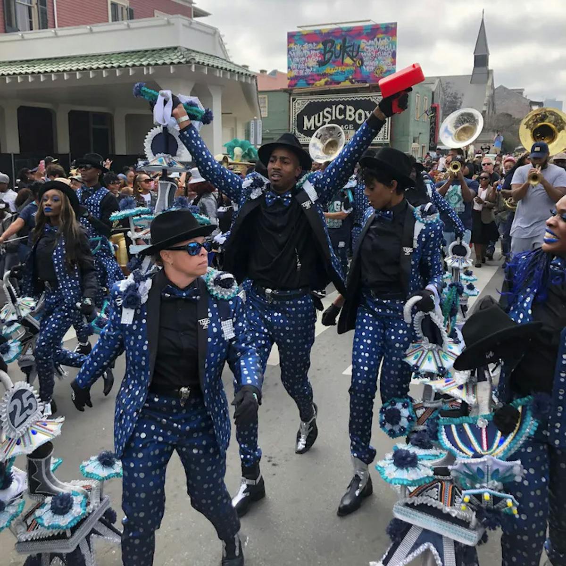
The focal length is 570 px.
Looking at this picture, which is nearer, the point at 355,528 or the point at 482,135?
the point at 355,528

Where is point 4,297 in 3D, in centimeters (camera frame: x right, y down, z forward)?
(-442, 23, 906)

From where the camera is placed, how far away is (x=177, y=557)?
3158mm

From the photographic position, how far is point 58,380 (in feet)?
19.3

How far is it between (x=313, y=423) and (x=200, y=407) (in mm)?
1765

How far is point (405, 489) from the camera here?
2.72m

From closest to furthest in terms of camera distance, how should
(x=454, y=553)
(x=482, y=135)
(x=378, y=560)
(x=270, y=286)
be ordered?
(x=454, y=553) < (x=378, y=560) < (x=270, y=286) < (x=482, y=135)

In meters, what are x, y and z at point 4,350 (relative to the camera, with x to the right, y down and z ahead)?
(-1.51, 0.36, 3.09)

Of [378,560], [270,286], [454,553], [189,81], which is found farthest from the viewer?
[189,81]

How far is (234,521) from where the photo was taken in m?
2.91

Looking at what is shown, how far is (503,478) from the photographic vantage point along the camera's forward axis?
235 centimetres

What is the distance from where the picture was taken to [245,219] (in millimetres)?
3754

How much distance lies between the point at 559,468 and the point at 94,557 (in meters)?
2.27

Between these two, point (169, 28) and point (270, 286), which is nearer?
point (270, 286)

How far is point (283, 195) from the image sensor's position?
3.75 meters

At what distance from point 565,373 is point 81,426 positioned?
3.86 m

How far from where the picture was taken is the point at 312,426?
4285 mm

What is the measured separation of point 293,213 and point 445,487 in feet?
6.19

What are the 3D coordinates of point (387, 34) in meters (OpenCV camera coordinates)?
(6.62, -15.70, 36.06)

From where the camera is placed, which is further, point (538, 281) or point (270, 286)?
point (270, 286)

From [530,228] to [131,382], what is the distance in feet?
17.6

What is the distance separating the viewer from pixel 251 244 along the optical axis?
12.6 feet

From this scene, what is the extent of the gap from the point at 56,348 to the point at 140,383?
2608mm
